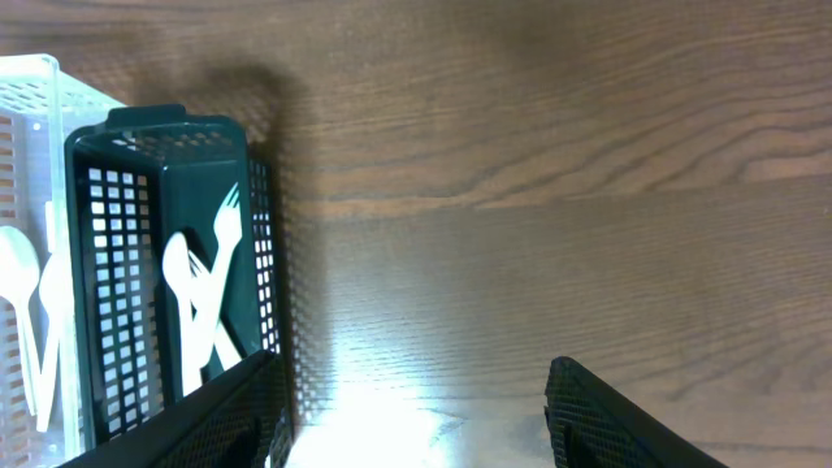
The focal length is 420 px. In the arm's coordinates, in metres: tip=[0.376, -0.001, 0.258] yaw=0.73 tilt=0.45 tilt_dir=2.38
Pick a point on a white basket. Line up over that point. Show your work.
White basket: at (50, 104)
Where the gripper would land: (425, 279)
Error right in the picture ≈ -0.258 m
Error up in the picture ≈ 0.125 m
Picture right, in the arm's axes = (cos(yaw), sin(yaw)) = (cos(0.73), sin(0.73)) = (0.745, 0.667)
Picture up, in the arm's axes = (-sin(yaw), cos(yaw)) = (-0.667, 0.745)
Move = error right * picture right + error up * picture up = -0.258 * (0.745, 0.667) + 0.125 * (-0.667, 0.745) = (-0.276, -0.079) m
Goal = tip + move = (0.376, -0.001) + (-0.276, -0.079) = (0.100, -0.080) m
Length of the move = sqrt((-0.276)^2 + (-0.079)^2) = 0.287 m
Lined up to begin with (within 0.02 m)? 0.287 >= 0.02, so no
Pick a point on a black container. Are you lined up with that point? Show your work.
Black container: at (157, 163)
Where the gripper would land: (425, 279)
Error right in the picture ≈ -0.226 m
Error up in the picture ≈ 0.097 m
Picture right, in the arm's axes = (cos(yaw), sin(yaw)) = (cos(0.73), sin(0.73)) = (0.745, 0.667)
Picture up, in the arm's axes = (-sin(yaw), cos(yaw)) = (-0.667, 0.745)
Move = error right * picture right + error up * picture up = -0.226 * (0.745, 0.667) + 0.097 * (-0.667, 0.745) = (-0.233, -0.078) m
Goal = tip + move = (0.376, -0.001) + (-0.233, -0.078) = (0.143, -0.079) m
Length of the move = sqrt((-0.233)^2 + (-0.078)^2) = 0.246 m
Lined up (within 0.02 m)? 0.246 >= 0.02, so no
